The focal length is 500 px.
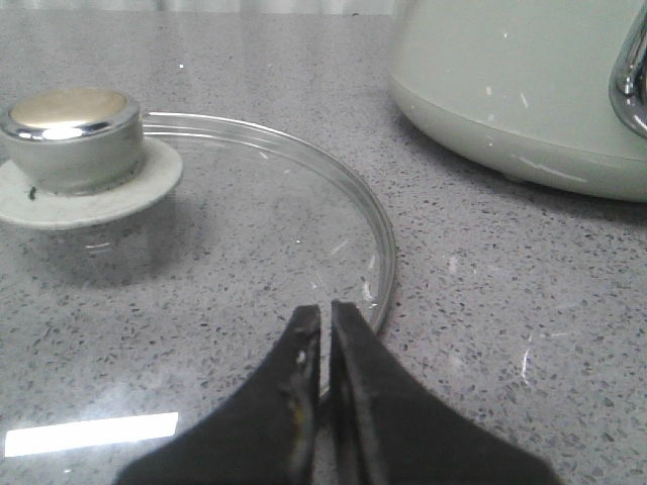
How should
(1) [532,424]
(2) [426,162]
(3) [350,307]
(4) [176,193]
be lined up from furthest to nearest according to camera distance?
(2) [426,162] > (4) [176,193] > (1) [532,424] > (3) [350,307]

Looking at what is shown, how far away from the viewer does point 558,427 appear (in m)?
0.156

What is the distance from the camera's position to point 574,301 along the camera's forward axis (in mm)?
205

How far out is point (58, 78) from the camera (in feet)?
1.294

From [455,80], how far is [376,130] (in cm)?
9.4

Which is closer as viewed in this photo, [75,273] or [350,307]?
[350,307]

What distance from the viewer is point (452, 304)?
7.86 inches

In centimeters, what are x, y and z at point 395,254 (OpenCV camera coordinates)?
(3.2, 1.4, 22.1)

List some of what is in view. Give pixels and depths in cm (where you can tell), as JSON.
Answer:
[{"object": "glass lid", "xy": [254, 212]}, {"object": "chrome-topped knob", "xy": [71, 136], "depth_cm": 17.2}]

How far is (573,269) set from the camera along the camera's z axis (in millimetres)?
222

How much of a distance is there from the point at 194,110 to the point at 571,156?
0.244 meters

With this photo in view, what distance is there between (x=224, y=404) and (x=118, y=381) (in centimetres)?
10.7

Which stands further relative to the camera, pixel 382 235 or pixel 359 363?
pixel 382 235

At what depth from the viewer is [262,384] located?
77 millimetres

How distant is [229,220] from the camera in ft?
0.789

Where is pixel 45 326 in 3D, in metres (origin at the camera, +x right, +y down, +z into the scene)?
(-0.099, 0.037, 0.179)

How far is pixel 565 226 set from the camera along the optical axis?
0.249 metres

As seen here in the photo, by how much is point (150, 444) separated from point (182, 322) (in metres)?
0.048
